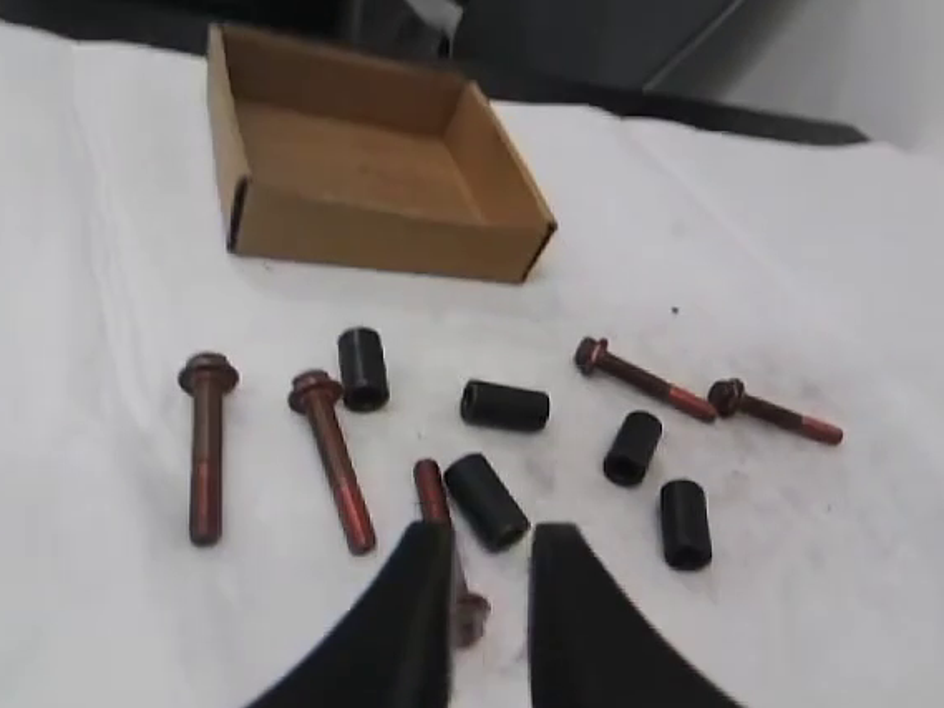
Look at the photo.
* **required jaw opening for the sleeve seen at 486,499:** 1.8 centimeters
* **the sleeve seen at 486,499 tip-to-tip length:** 3.6 centimeters
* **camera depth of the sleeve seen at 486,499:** 28.5 centimeters
